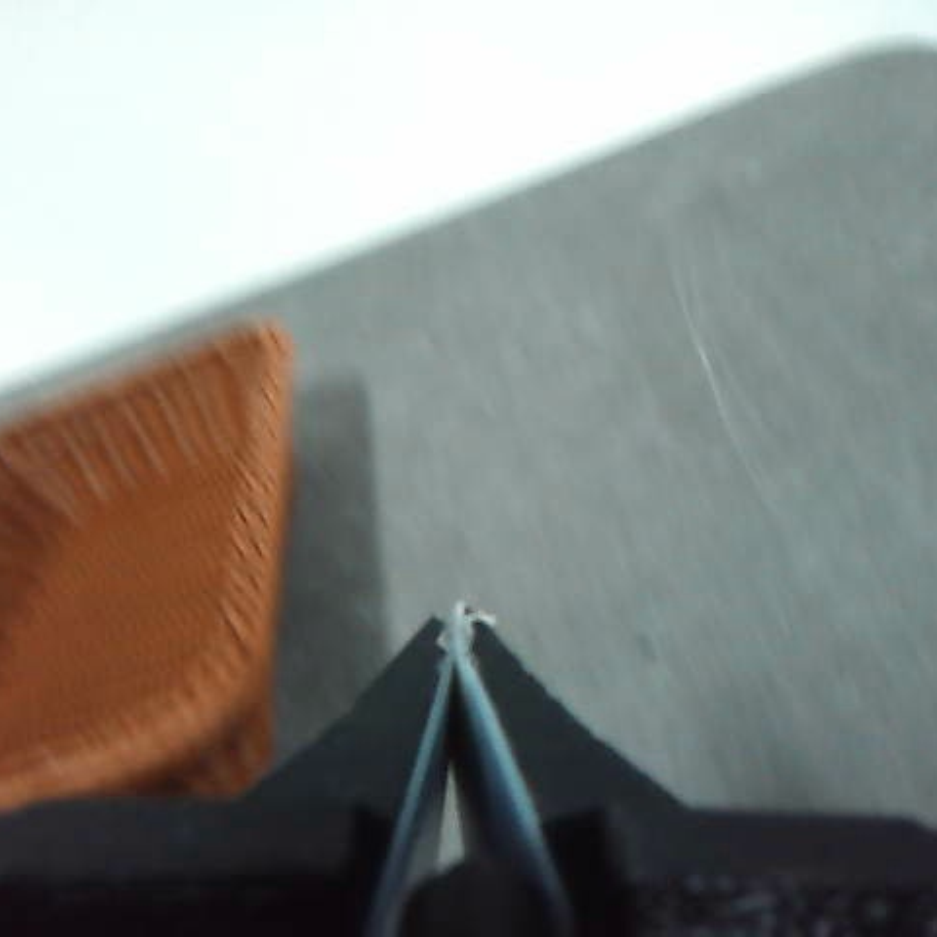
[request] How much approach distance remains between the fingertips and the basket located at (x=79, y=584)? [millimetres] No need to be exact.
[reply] 286 mm
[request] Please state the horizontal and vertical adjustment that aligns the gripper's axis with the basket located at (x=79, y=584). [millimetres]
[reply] left 193 mm; down 143 mm
